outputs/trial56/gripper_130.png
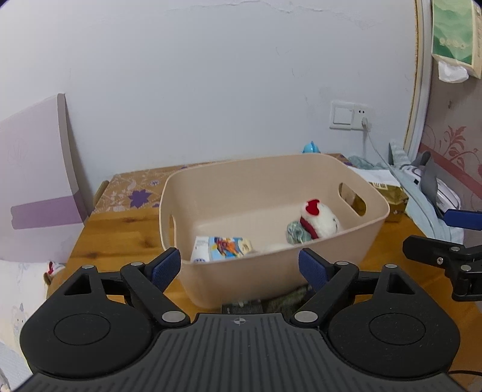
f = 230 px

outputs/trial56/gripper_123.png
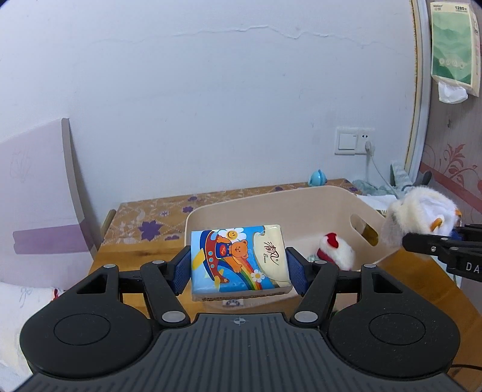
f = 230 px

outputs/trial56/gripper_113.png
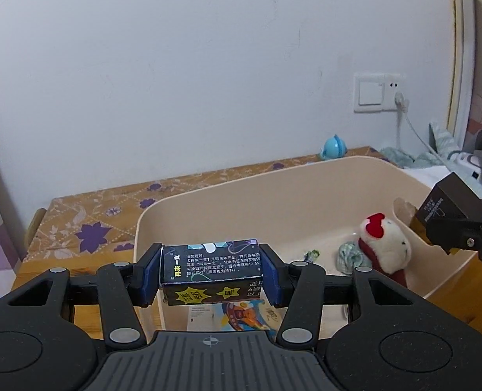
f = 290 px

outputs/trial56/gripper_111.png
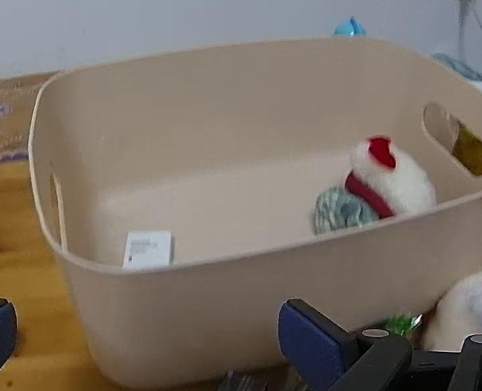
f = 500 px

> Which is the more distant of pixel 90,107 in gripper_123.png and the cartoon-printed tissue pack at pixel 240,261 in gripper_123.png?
pixel 90,107 in gripper_123.png
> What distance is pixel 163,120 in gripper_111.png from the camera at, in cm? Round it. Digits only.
37
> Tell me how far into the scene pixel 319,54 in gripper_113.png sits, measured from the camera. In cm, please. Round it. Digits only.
53
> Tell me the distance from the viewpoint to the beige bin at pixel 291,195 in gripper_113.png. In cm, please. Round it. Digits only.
34
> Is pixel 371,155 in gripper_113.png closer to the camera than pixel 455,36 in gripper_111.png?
Yes.
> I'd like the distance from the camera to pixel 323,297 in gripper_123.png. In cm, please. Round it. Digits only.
7
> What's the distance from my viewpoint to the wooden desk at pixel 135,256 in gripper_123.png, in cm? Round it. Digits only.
42
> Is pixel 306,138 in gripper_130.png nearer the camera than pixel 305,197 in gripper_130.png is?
No.
